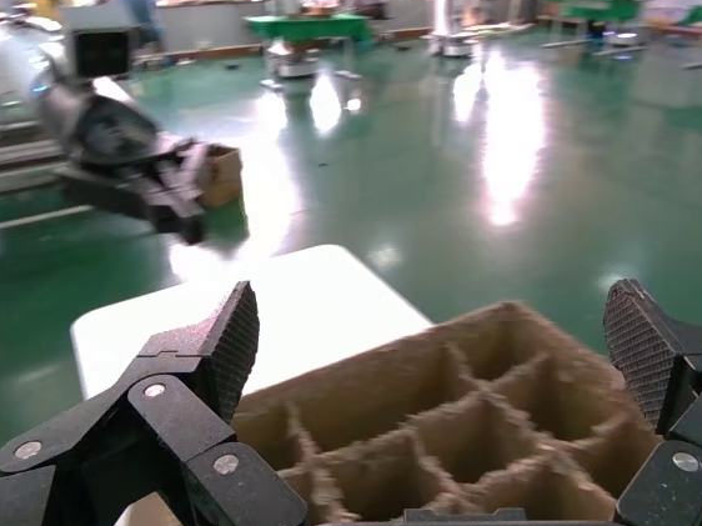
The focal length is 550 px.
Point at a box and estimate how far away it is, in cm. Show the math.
Position in the image: (221, 173)
Opposite edges: (220, 145), (220, 205)
Size in the image = 205 - 145 = 60 px
Real size ~ 36.1 cm
Depth = focal length * real size / size in the image = 550 * 36.1 / 60 = 330.9 cm
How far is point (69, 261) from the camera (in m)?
2.79
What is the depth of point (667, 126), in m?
4.87
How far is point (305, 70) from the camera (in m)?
6.40
